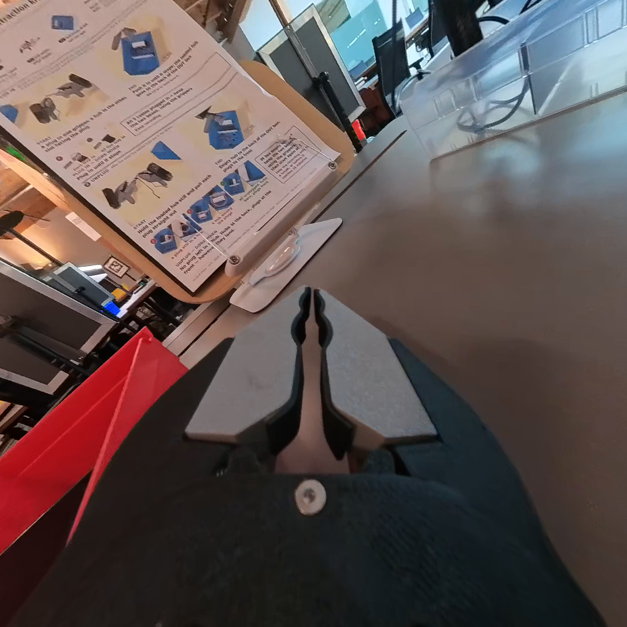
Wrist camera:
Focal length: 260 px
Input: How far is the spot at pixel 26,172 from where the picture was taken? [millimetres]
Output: 3321
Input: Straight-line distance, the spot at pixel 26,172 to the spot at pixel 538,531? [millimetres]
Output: 5241
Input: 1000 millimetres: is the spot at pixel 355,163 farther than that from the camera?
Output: No
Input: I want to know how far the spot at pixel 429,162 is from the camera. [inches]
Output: 16.0
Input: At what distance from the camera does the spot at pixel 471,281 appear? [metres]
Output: 0.204
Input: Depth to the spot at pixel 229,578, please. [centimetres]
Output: 4.1
